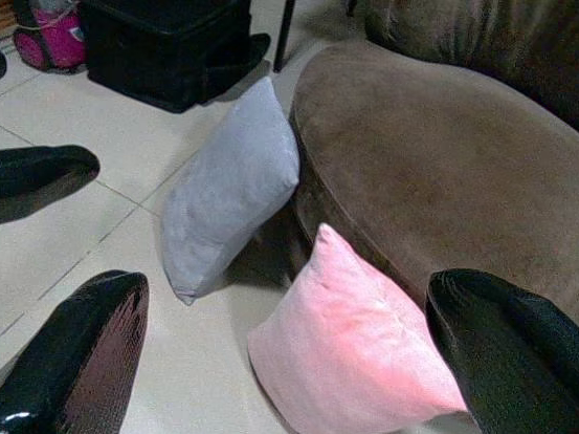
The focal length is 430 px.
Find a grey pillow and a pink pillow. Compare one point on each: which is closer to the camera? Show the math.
Grey pillow: at (226, 182), depth ≈ 71.6 cm
Pink pillow: at (346, 351), depth ≈ 51.0 cm
Compare the depths: 51.0 < 71.6
Closer to the camera: pink pillow
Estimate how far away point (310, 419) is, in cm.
62.0
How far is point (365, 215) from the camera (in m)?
0.60
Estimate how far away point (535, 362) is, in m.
0.07
